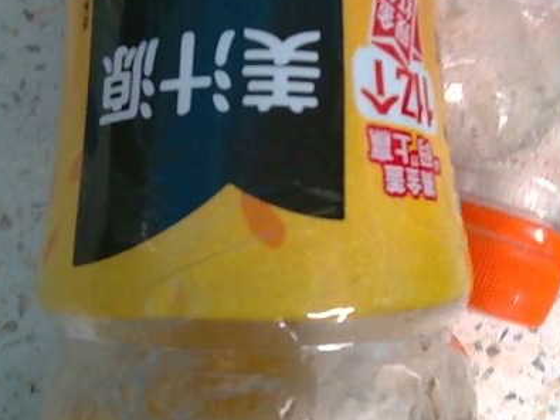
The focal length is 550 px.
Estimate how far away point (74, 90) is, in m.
0.07
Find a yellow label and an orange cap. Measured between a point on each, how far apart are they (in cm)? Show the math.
Yellow label: pixel (253, 162), depth ≈ 5.5 cm
Orange cap: pixel (521, 256), depth ≈ 9.3 cm
Difference across the image ≈ 4.6 cm
Depth difference = 9.3 - 5.5 = 3.8 cm
Total distance = √(difference across the image² + depth difference²) = √(4.6² + 3.8²) = 6.0 cm
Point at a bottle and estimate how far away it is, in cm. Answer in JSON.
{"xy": [260, 415], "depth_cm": 5.4}
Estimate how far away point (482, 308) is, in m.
0.10
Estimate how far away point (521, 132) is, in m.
0.09
